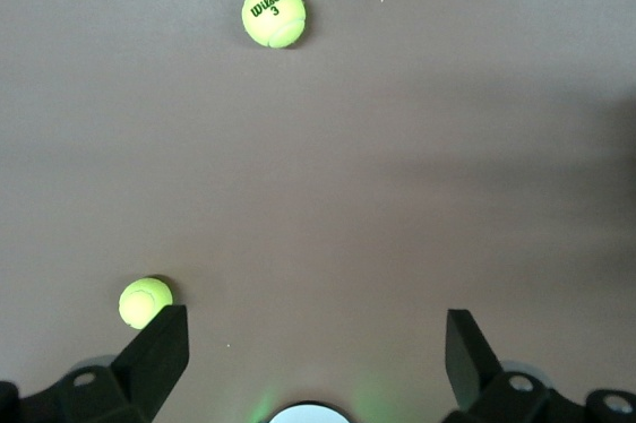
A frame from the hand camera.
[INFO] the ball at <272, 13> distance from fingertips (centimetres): 37.5
